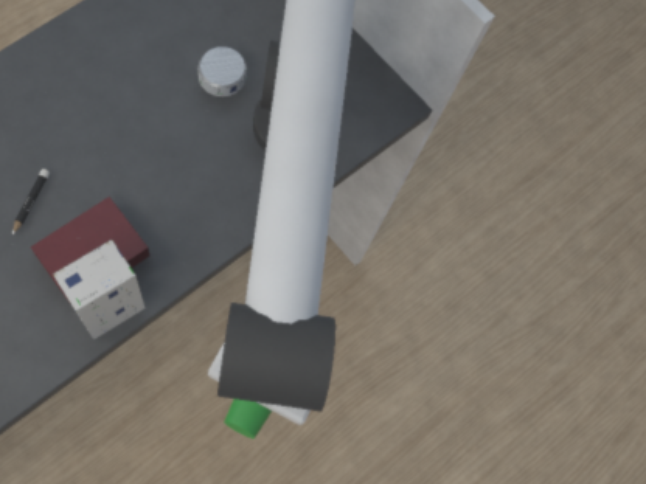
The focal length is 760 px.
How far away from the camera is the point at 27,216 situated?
121.9cm

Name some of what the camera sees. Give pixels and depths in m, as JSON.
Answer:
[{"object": "box", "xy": [101, 289], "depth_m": 1.029}, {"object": "can", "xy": [222, 72], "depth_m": 1.335}, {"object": "marker", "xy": [30, 199], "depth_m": 1.221}]

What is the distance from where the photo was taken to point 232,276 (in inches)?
81.89

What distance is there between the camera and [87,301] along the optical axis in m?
1.02

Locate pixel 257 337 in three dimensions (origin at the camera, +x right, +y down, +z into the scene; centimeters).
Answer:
(-6.9, 9.9, 77.6)

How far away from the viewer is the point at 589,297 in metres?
2.21

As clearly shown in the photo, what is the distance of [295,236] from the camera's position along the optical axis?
81.8cm

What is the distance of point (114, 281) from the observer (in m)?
1.04

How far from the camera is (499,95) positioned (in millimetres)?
2414

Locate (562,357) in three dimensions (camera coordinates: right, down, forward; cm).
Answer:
(64.8, 31.9, 212.8)

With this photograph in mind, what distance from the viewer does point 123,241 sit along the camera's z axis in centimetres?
119.0
